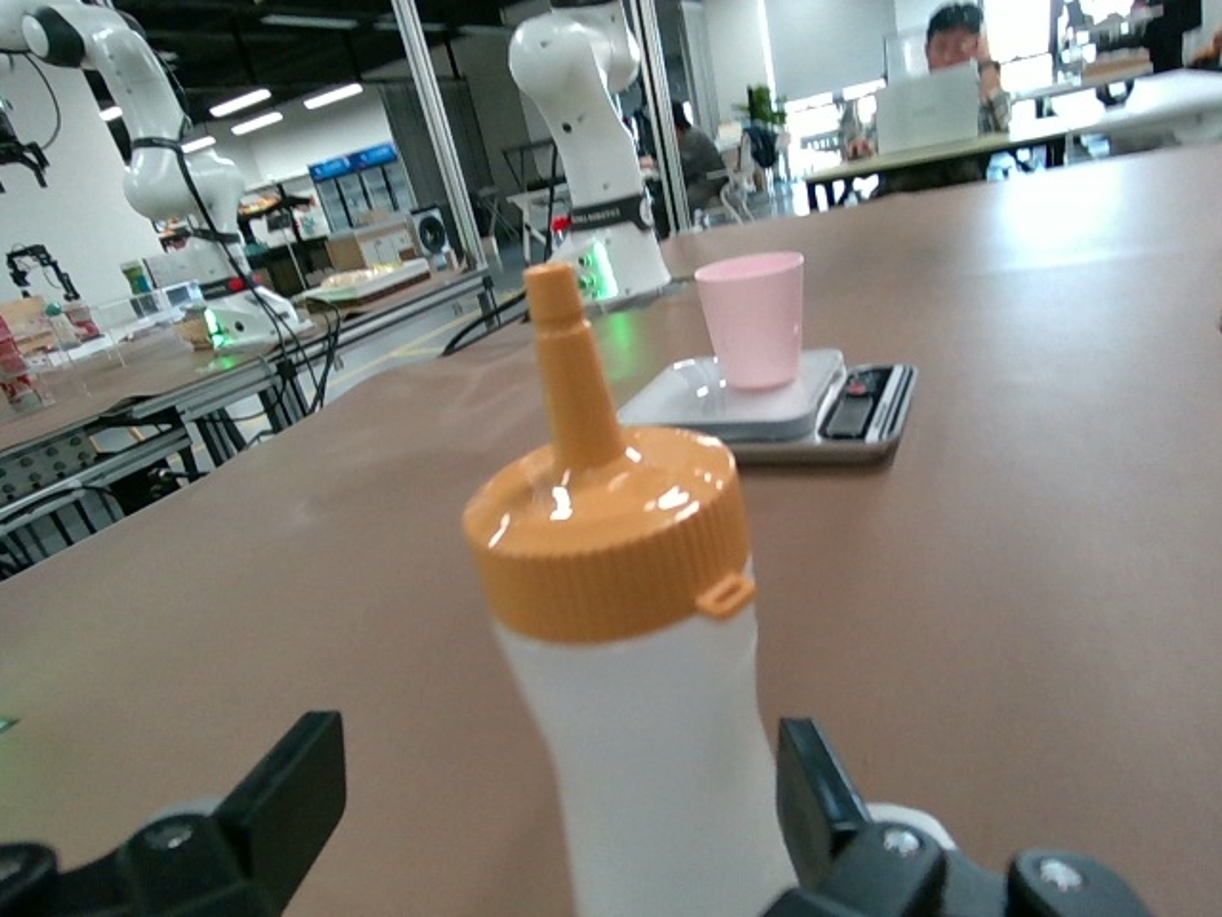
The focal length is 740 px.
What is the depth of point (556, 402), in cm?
14.3
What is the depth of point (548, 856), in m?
0.253
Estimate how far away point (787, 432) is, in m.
0.479
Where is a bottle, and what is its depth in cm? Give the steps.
Pixel: (650, 747)
Endpoints: (491, 616), (753, 573)
Size in pixels = sqrt((753 - 491)^2 + (616 - 573)^2) = 266 px
Real size: about 5.2 cm
Depth = focal length * real size / size in pixels = 740 * 5.2 / 266 = 14.5 cm
